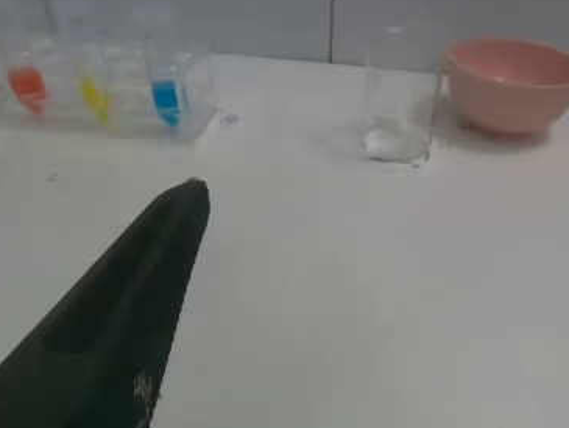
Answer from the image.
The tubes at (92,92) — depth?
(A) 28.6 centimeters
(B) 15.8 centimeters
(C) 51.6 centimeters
C
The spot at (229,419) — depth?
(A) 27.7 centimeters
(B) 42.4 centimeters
A
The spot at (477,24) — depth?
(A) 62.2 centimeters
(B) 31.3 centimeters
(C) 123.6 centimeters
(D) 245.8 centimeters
A
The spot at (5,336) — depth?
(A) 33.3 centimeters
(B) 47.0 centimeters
A
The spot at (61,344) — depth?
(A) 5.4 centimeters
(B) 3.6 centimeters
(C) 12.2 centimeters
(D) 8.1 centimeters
D
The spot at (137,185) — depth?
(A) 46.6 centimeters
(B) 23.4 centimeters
A
